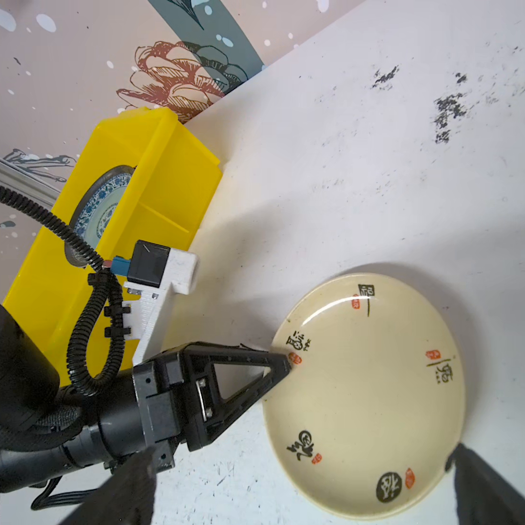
Question: Find the depth of the yellow plastic bin at (x=165, y=197).
Answer: Approx. 380 mm.

Question: Tell me whether the yellow plastic bin at (x=165, y=197) sits left of the fingers. Reply YES or NO.
Answer: YES.

Question: in gripper frame, up/down to the yellow plastic bin at (x=165, y=197)?
Answer: Up 2 mm.

